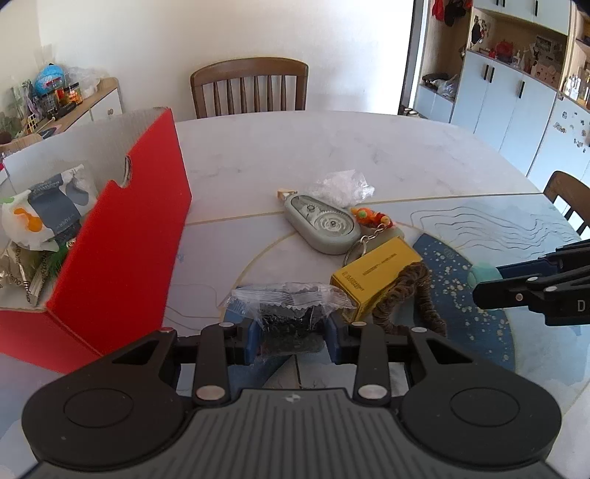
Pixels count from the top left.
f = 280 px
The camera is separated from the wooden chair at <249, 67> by 884 mm.
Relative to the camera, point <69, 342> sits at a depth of 91 mm.
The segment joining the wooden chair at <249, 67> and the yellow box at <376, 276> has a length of 1010 mm.
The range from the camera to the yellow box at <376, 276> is 182 mm.
